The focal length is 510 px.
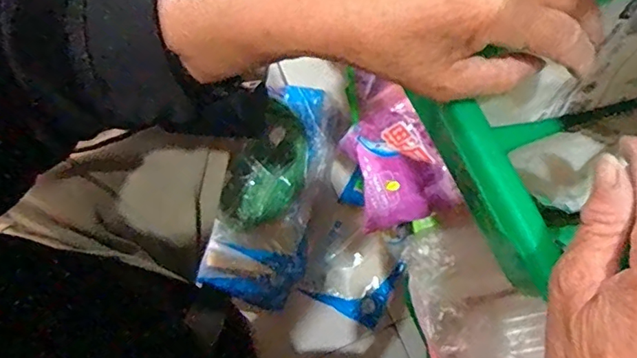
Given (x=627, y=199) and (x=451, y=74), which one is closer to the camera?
(x=627, y=199)

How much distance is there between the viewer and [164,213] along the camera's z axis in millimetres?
526

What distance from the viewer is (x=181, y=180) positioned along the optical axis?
52.8 centimetres

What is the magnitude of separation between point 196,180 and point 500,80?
1.187ft

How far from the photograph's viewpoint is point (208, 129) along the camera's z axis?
1.728ft

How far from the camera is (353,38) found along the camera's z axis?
0.24 m

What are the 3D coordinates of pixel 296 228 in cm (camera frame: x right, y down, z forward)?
(-3.5, 8.1, 85.3)

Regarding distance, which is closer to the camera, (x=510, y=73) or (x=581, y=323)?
(x=581, y=323)

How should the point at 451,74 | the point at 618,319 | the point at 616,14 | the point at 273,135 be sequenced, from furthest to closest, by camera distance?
the point at 273,135 → the point at 616,14 → the point at 451,74 → the point at 618,319

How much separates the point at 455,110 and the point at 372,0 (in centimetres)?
8.2

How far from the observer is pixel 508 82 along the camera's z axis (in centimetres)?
25.3

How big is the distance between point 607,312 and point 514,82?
11.9cm

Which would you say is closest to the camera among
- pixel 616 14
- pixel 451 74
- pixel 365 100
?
pixel 451 74

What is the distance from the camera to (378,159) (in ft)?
1.73

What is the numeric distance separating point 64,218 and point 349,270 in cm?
51.2

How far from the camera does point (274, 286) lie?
85.6 cm

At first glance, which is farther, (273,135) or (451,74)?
(273,135)

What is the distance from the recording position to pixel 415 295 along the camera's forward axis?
19.19 inches

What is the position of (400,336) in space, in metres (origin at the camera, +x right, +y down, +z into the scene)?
(0.136, 0.260, 0.840)

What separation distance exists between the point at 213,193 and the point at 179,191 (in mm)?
42

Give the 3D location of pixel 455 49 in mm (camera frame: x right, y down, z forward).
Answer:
(64, -60, 234)

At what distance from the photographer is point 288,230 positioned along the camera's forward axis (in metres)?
0.85

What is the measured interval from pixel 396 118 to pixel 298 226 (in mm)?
328
